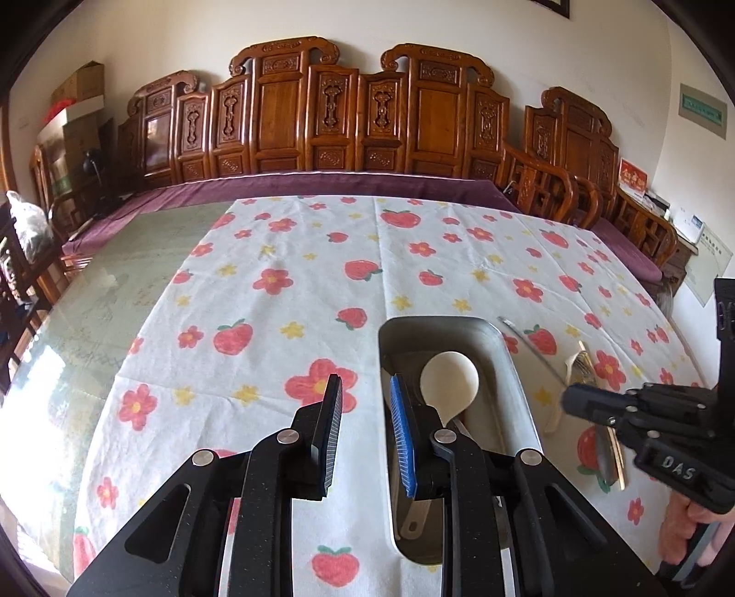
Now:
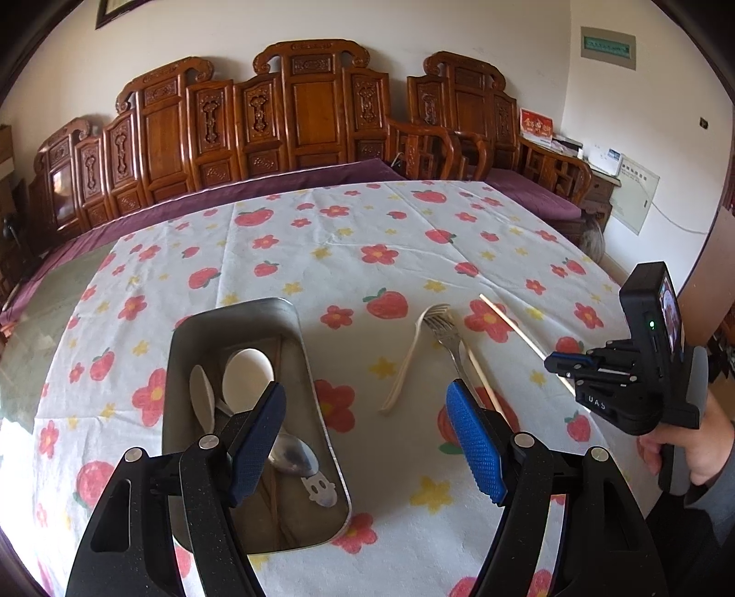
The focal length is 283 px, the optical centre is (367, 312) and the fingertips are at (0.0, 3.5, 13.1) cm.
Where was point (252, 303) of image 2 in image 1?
[455, 319]
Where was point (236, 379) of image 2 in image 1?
[435, 382]
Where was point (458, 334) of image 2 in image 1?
[596, 378]
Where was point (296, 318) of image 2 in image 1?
[497, 341]
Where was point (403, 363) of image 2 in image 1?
[558, 396]
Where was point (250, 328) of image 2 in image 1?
[442, 339]
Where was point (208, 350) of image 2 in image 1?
[390, 353]
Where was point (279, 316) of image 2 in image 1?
[476, 336]
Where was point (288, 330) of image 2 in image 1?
[473, 348]
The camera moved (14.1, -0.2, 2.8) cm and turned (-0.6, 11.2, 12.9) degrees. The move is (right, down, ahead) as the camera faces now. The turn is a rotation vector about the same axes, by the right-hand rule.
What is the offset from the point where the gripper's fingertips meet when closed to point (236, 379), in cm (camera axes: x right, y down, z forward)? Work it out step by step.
Same point in image 1: (435, 382)
Lens distortion: too large to triangulate
Depth by eye ≈ 22.1 cm
Right of the camera ≈ -11.3 cm
Down from the camera ≈ 5.8 cm
From the fingertips = (right, down, depth) − fingertips = (-11.3, 5.8, 22.1) − (0.0, 3.5, 13.1) = (-11.3, 2.3, 9.0) cm
Between the fingers? no
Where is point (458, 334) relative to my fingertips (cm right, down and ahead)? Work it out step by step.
Same point in image 1: (596, 378)
Lens distortion: too large to triangulate
Depth by eye ≈ 27.5 cm
Right of the camera ≈ 9.2 cm
Down from the camera ≈ 2.2 cm
From the fingertips = (right, down, depth) − fingertips = (9.2, 2.2, 27.5) − (0.0, 3.5, 13.1) = (9.2, -1.3, 14.4) cm
Between the fingers? no
